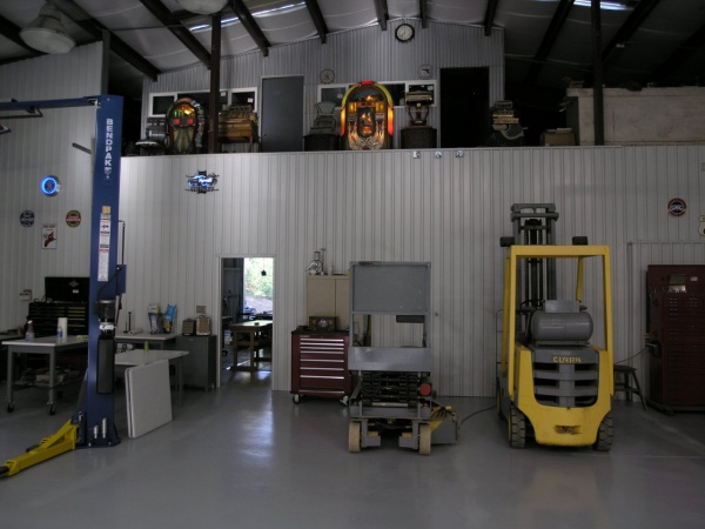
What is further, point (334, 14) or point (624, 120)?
point (334, 14)

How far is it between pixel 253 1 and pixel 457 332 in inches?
246

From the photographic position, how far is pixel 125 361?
17.5 feet

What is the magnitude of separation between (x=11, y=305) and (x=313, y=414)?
5.67 meters

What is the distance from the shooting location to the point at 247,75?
930 cm

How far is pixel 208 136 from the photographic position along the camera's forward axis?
7.97 m

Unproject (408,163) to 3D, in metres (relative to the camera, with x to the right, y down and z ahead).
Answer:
(0.84, -1.51, 7.04)

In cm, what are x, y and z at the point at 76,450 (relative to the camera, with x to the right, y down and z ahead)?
(-263, 178, 447)

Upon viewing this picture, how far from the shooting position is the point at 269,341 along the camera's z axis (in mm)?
9477

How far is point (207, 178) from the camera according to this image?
7.25 m

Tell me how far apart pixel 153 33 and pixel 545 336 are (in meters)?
7.71

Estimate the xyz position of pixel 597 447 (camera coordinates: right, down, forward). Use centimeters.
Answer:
(239, 178, 456)

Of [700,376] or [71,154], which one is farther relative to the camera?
[71,154]

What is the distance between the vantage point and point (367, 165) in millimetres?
7102

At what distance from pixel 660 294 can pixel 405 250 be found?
3362 millimetres

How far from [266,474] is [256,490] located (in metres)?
0.32

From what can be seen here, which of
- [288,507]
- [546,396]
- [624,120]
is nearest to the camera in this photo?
[288,507]

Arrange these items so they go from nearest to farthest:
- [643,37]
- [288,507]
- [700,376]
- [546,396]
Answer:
[288,507] → [546,396] → [700,376] → [643,37]

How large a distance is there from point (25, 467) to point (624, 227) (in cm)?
748

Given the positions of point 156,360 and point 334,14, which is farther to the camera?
point 334,14

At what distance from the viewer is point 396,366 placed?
14.4ft

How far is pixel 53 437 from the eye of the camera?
171 inches

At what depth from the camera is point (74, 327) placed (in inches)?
288
